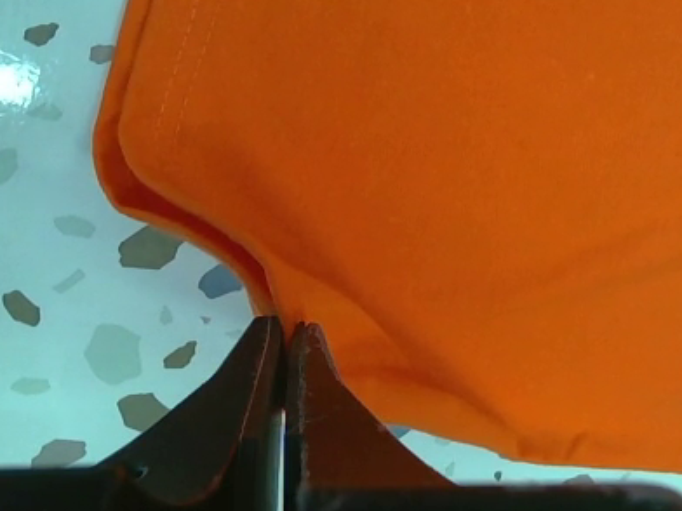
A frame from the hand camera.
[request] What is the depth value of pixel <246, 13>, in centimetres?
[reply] 18.4
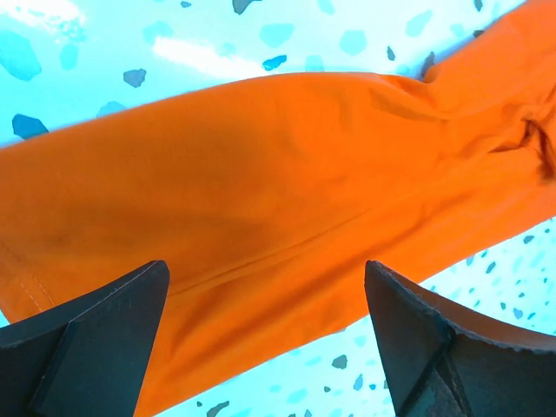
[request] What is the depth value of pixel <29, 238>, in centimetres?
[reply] 16.2
